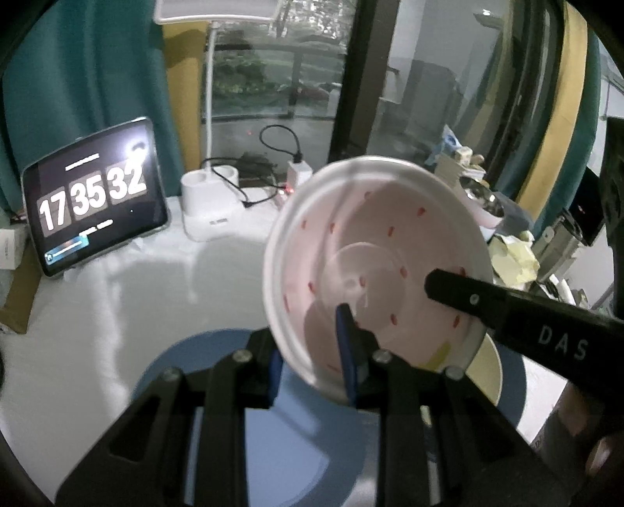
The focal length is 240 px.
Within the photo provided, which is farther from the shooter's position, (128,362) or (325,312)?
(128,362)

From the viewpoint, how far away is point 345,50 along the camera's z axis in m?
0.402

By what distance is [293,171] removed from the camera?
360 millimetres

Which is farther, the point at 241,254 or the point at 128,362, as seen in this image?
the point at 241,254

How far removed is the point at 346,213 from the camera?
13.3 centimetres

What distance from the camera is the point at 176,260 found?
0.954ft

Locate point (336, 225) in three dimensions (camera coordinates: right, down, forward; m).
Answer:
(0.015, -0.015, 0.136)

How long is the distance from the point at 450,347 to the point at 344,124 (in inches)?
21.08

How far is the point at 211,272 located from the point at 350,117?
1.468 ft

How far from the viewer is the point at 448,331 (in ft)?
0.380

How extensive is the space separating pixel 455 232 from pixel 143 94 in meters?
0.397

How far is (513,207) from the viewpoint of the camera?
17.10 inches

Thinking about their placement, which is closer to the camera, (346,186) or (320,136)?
(346,186)

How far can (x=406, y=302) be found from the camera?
5.69 inches

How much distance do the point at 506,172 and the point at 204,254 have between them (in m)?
1.371

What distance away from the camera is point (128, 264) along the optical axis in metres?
0.268

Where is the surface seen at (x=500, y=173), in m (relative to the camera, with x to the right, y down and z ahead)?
(0.945, -0.388, 0.862)
